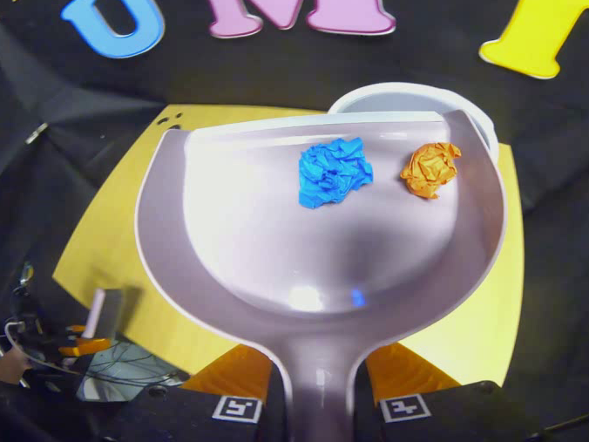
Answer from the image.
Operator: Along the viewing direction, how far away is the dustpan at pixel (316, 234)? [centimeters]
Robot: 16.2
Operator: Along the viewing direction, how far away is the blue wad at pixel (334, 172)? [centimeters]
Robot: 16.7
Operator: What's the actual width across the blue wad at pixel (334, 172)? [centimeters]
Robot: 4.4
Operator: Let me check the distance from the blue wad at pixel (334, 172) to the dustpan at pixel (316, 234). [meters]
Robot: 0.044
